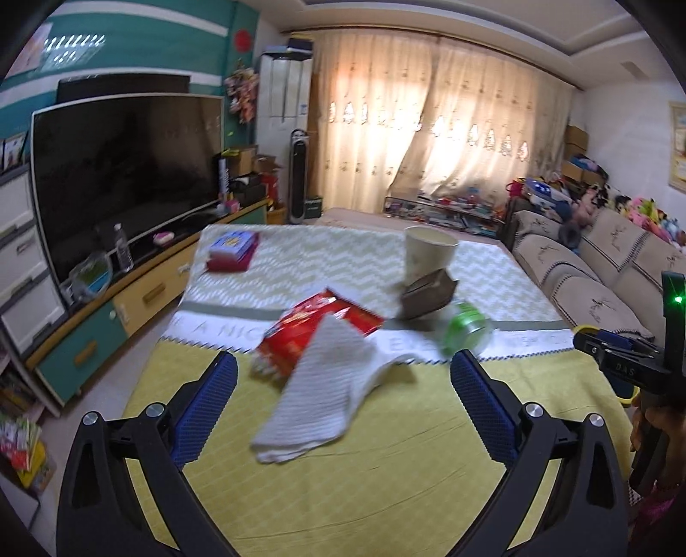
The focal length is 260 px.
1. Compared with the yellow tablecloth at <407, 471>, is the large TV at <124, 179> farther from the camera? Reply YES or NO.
YES
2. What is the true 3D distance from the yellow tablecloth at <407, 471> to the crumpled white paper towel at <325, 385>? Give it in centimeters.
9.4
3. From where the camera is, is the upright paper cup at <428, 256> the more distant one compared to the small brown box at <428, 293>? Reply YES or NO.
YES
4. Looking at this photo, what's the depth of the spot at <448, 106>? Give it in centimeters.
214.1
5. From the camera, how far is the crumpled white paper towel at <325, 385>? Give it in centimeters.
18.5
